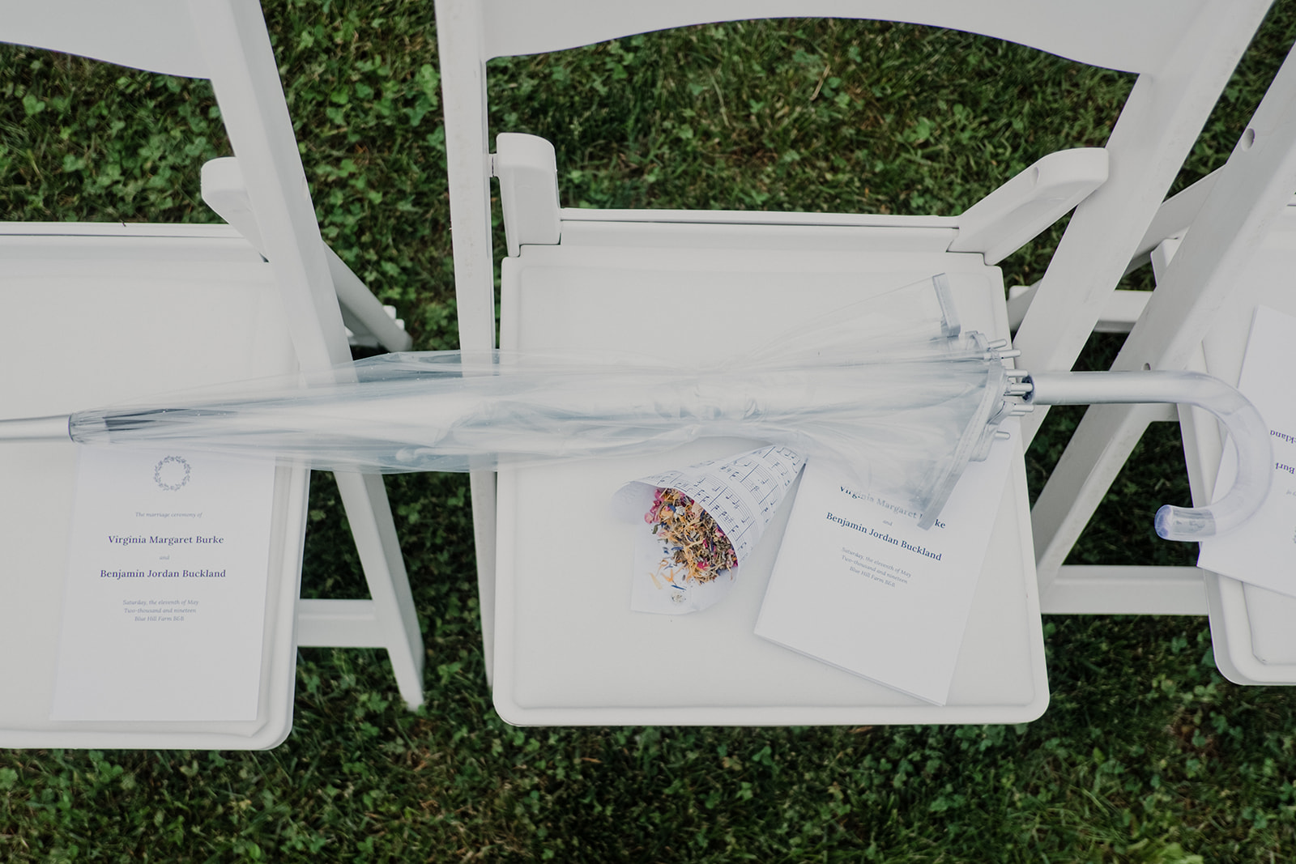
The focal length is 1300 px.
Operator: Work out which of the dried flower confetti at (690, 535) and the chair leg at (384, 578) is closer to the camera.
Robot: The dried flower confetti.
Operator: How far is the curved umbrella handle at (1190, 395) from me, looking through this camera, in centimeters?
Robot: 86 centimeters.
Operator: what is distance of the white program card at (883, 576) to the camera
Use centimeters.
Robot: 89 centimeters.
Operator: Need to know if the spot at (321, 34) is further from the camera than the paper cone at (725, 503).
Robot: Yes.
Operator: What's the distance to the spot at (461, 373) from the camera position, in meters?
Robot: 0.91 meters.
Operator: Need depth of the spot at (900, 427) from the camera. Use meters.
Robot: 0.89 meters.
